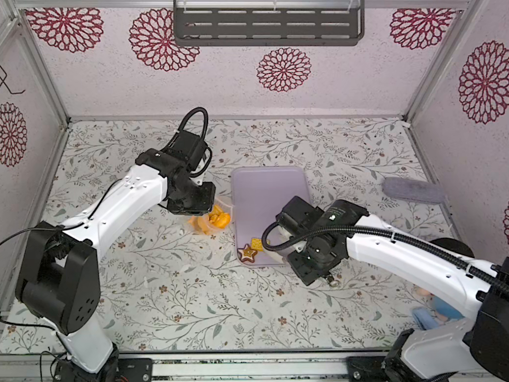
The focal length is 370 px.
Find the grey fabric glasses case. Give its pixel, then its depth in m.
(407, 189), 1.020 m
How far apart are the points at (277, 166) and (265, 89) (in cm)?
26.8
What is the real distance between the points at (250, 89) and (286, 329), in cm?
71.2
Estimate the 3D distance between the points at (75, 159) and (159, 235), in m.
0.390
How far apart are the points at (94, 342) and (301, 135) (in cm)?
84.0
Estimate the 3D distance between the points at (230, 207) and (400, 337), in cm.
43.5
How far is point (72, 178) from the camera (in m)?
1.087
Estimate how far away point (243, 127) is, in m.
1.226
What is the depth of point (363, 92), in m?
1.221
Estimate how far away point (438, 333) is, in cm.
58.3
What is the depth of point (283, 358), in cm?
78.9
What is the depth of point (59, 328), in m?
0.470
